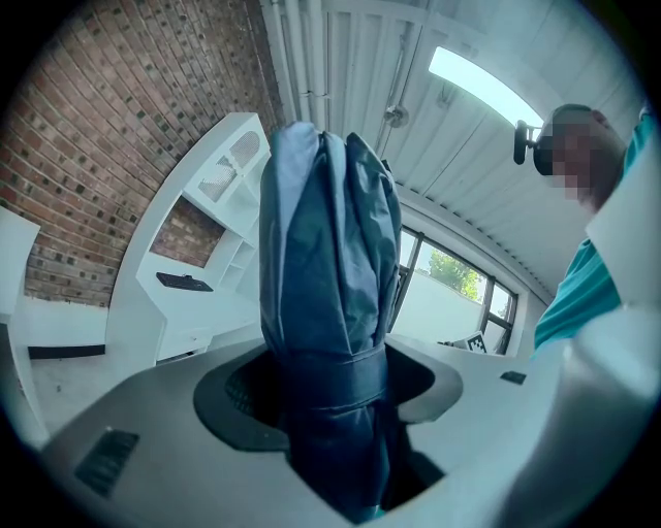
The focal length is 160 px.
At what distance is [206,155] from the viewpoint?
61.8cm

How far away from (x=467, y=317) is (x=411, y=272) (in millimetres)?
1390

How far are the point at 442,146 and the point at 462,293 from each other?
7.340 ft

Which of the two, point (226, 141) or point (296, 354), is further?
point (226, 141)

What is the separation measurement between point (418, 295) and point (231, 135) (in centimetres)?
269.5

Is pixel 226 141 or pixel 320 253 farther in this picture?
pixel 226 141

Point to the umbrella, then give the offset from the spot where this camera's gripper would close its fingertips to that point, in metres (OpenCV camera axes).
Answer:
(331, 258), offset (-0.008, -0.056, -0.036)

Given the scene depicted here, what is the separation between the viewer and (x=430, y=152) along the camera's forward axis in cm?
134.1

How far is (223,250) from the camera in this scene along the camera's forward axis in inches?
48.49

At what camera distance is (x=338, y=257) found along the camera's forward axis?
0.242 ft

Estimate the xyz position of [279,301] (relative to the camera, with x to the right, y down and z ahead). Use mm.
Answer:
(-25, 19, 73)

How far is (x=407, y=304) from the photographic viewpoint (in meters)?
2.108

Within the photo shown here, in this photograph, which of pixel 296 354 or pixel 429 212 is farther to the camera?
pixel 429 212

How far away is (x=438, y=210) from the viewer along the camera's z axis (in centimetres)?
191.4

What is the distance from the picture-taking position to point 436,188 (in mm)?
1728

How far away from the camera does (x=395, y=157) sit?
1.642 m

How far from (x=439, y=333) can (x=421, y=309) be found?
20.31 inches

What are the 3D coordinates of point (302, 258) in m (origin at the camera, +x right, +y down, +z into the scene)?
(-0.014, -0.002, 0.074)
